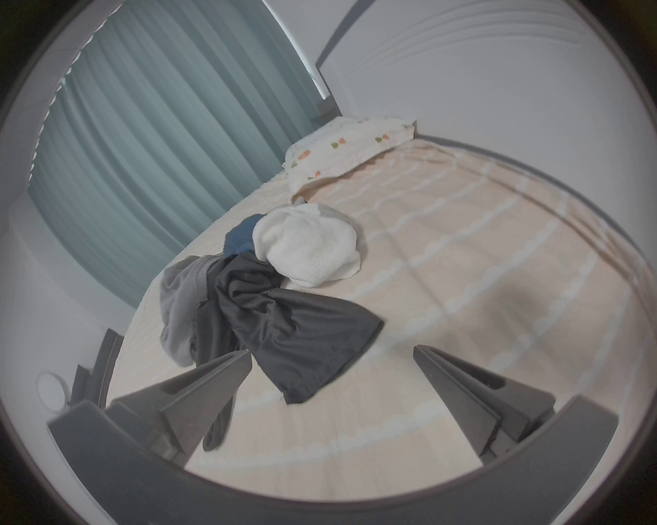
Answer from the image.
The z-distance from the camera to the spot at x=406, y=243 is 10 in.
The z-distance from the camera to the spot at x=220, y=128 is 37 in.
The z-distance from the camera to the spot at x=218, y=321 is 10 in.
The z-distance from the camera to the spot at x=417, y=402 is 5 in.
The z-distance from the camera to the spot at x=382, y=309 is 8 in.
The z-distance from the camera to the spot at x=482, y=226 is 8 in.
